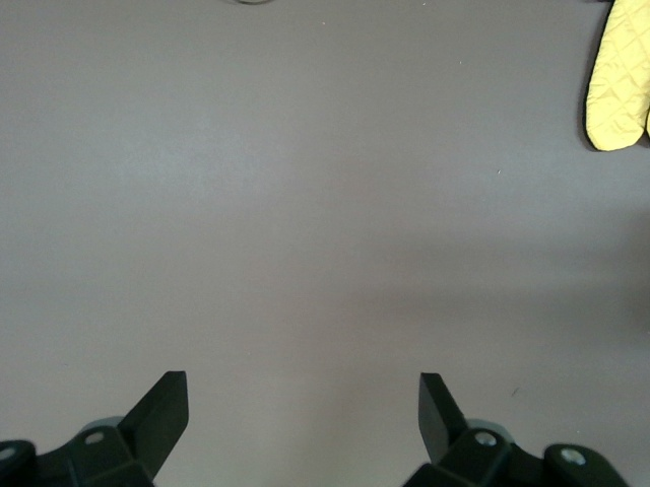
Estimate the distance that separates pixel column 260, row 386 and the yellow quilted oven mitts at column 616, row 87.
[1] 5.651 metres
[2] 2.869 metres
[3] 0.740 metres
[4] 1.457 metres

3

Tell me how far it is between pixel column 440, row 147 and pixel column 420, row 331.
[1] 0.427 metres
[2] 0.301 metres
[3] 0.607 metres

2

From the camera's point of view, is pixel column 260, row 386 more than 0.4 metres away?
[1] No
[2] Yes

2

Could you check if the yellow quilted oven mitts at column 616, row 87 is closer to the camera than 0.3 metres?
[1] Yes
[2] No

2

How far is pixel column 53, row 30 from where the picture was taken?
[1] 0.590 metres
[2] 1.090 metres
[3] 2.012 metres
[4] 0.320 metres

1

Checking: how far is pixel column 440, row 147 from my camera right now?
[1] 0.285 metres
[2] 2.962 metres
[3] 1.358 metres
[4] 0.623 metres

4

